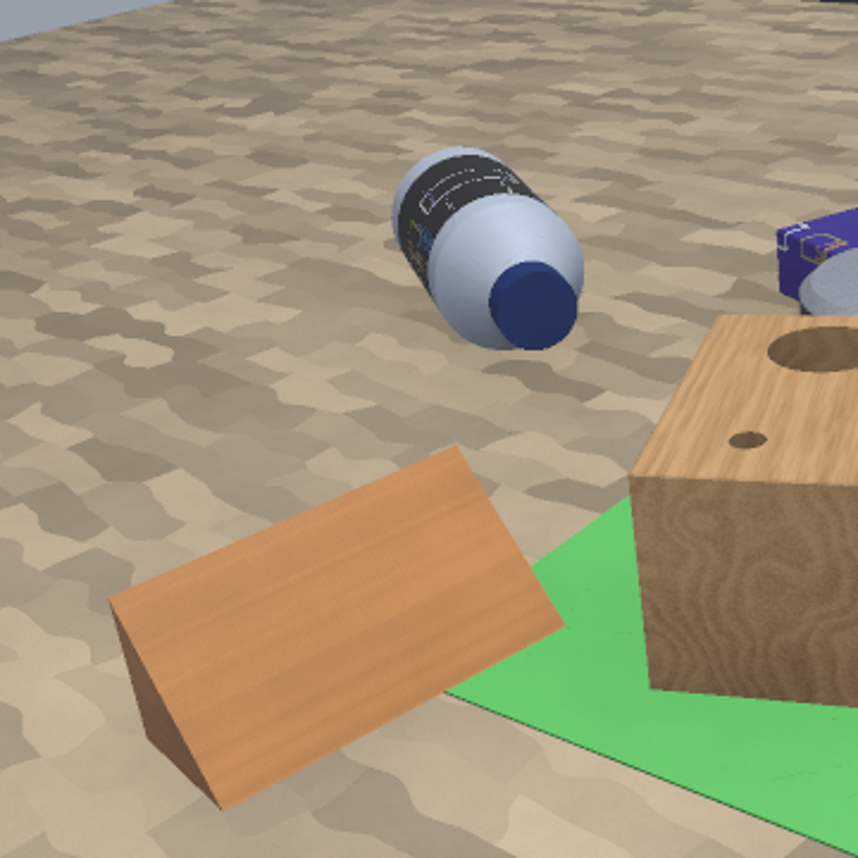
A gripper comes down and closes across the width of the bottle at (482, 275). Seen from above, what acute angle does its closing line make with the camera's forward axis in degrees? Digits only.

78

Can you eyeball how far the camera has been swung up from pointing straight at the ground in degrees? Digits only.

65

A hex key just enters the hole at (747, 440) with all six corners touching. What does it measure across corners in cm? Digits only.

0.9

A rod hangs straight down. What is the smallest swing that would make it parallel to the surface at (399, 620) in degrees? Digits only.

44

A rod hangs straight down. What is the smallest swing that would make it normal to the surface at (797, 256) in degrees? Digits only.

90

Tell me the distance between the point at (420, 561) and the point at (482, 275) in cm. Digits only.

18.0

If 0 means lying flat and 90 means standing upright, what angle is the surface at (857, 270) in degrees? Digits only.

0

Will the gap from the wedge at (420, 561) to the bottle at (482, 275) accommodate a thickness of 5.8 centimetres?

yes

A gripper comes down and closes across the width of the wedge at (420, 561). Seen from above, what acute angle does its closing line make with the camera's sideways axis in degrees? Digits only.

59

